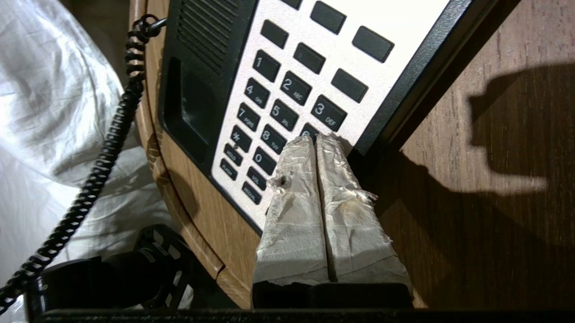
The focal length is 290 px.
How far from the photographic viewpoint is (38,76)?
35.5 cm

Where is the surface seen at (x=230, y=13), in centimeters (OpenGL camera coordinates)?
(-2.9, 7.5, -14.3)

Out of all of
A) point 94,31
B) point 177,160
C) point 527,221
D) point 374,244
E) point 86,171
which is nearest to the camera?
point 374,244

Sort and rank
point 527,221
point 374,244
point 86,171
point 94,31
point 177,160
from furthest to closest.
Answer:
point 86,171 → point 94,31 → point 177,160 → point 527,221 → point 374,244

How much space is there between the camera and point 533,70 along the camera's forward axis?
0.112 metres

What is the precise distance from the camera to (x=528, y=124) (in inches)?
4.58

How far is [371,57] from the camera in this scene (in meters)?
0.105

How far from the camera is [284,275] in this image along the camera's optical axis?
0.069m

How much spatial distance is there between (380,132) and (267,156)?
64mm

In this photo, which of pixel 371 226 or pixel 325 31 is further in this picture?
pixel 325 31

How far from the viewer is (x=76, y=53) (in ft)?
1.160

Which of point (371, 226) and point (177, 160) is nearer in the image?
point (371, 226)

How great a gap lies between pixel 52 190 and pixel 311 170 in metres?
0.572

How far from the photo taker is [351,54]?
0.109 meters

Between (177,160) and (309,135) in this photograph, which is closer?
(309,135)

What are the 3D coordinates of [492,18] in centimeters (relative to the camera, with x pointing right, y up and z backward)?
(8.2, 5.9, -11.5)

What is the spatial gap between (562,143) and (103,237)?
59.0cm

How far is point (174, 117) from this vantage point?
22.1 centimetres

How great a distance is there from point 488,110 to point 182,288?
0.512m

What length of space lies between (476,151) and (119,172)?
1.620 ft

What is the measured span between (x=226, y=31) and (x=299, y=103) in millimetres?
58

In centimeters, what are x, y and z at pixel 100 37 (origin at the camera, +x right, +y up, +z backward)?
(-22.9, 15.4, -35.0)

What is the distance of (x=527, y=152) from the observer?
11.9 centimetres
